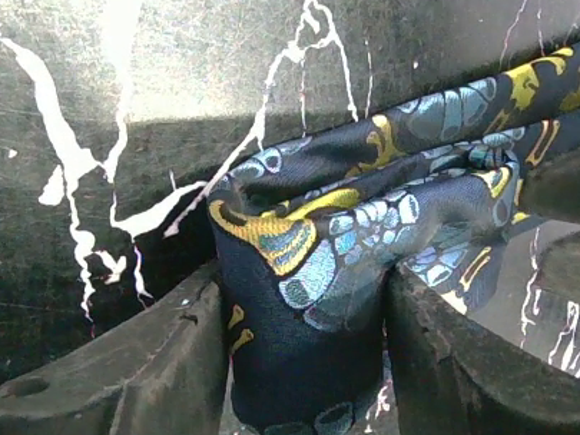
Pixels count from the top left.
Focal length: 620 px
the depth at pixel (39, 178)? (in inches)

It's about 4.8 inches away.

For this image, determine the depth of pixel (257, 392). (in inches)

Depth: 5.2 inches.

Given 3.1 inches, is pixel (68, 89) nearer the camera than that?

No

how far pixel (112, 188) from pixel (401, 66)
(in inches)

Roughly 3.3 inches.

Pixel (537, 75) or pixel (112, 188), farther from camera?

Pixel (537, 75) lies farther out.

Find the depth of pixel (35, 20). (in inches)

4.4 inches.

From where this photo was taken, how far away is pixel (401, 66)? (in inches)

Looks like 6.6 inches.

Pixel (257, 392) is how far from pixel (68, 89)? (in inches)

It's about 2.8 inches.

